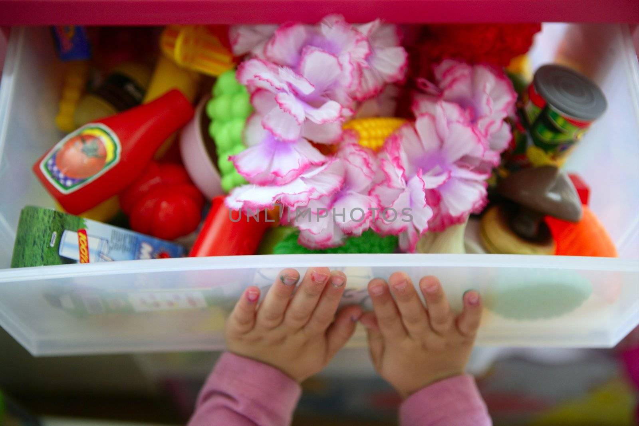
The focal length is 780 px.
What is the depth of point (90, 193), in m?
0.494
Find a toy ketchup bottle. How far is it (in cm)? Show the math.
Location: (110, 152)
Endpoints: (50, 191), (188, 101)
Size in pixels = √((188 − 50)² + (191 − 101)²) = 165 px
Real size ≈ 10.6 cm
Distance from the camera = focal length × real size ÷ size in pixels = 780 × 10.6 ÷ 165 = 50.1 cm
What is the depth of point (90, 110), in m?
0.531
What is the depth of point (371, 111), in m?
0.503
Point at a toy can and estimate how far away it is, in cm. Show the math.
Location: (558, 112)
Endpoints: (537, 165), (574, 71)
Size in pixels = √((574 − 537)² + (165 − 71)²) = 101 px
Real size ≈ 6.4 cm
Distance from the camera = focal length × real size ÷ size in pixels = 780 × 6.4 ÷ 101 = 49.4 cm
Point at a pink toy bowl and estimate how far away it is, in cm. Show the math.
Location: (200, 153)
Endpoints: (200, 101), (209, 199)
Size in pixels = √((209 − 200)² + (199 − 101)²) = 98 px
Real size ≈ 6.6 cm
Distance from the camera = focal length × real size ÷ size in pixels = 780 × 6.6 ÷ 98 = 52.5 cm
